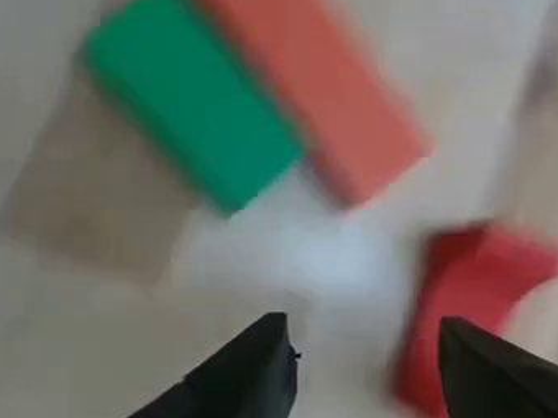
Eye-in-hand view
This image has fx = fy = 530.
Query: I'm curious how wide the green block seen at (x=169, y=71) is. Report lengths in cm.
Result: About 3 cm
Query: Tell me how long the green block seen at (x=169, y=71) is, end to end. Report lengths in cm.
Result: About 6 cm
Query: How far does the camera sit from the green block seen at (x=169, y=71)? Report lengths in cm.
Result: About 14 cm
